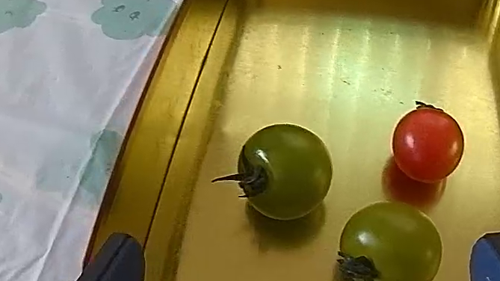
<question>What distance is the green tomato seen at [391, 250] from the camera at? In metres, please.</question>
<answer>about 0.147 m</answer>
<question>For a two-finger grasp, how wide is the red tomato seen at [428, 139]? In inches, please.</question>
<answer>about 1.2 in</answer>
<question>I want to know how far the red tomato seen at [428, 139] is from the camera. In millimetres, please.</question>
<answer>about 182 mm</answer>
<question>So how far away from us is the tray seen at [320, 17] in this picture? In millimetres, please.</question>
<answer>about 262 mm</answer>
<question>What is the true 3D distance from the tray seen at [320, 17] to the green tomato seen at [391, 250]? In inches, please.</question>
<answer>about 6.1 in</answer>
